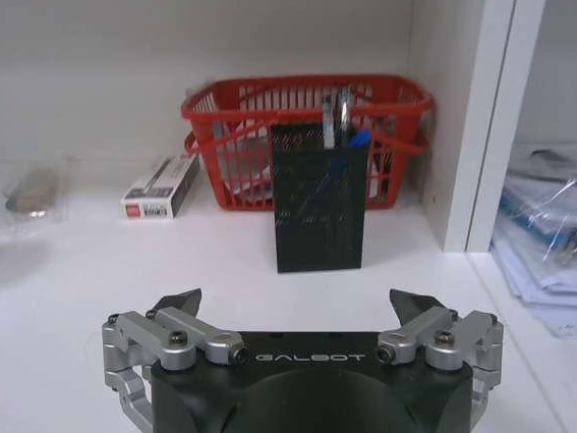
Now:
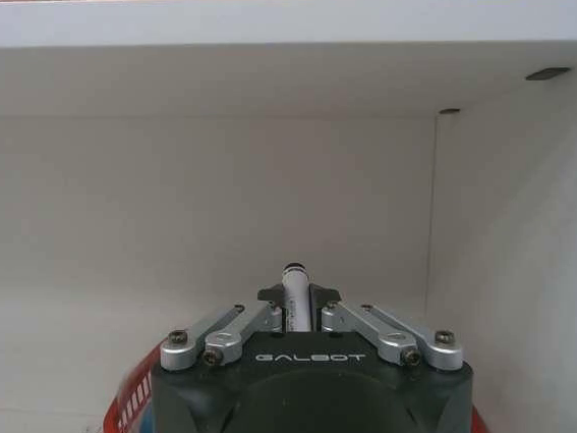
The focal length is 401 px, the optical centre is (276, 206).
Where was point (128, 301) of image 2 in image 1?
[174, 64]
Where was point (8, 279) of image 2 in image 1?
[77, 55]
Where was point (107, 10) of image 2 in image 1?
out of view
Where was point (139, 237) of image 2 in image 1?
[176, 7]
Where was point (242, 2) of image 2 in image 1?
out of view
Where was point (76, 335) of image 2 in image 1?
[138, 97]
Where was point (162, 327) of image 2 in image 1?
[203, 84]
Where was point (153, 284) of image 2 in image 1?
[192, 48]
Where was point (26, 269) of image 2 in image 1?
[90, 45]
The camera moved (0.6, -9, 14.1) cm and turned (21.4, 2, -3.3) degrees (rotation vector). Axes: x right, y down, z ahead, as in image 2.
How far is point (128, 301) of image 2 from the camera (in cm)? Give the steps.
In image 1: (174, 64)
Lens distortion: small
Without the rotation = (174, 64) rotated by (-21.4, -2, 3.3) degrees = (169, 213)
Disparity in y = 213 - 301 = -88 px
Pixels from centre = 213 - 206 = 7 px
Depth = (focal length · move down - pixels from centre · move ahead) / disparity = (401 · (-9) - 7 · 14.1) / (-88) = (-3609 - 98.7) / (-88) = -3707.7 / (-88) = 42.1 cm
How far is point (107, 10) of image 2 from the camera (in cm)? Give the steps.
In image 1: out of view, so can't triangulate
Depth ≈ 15.5 cm
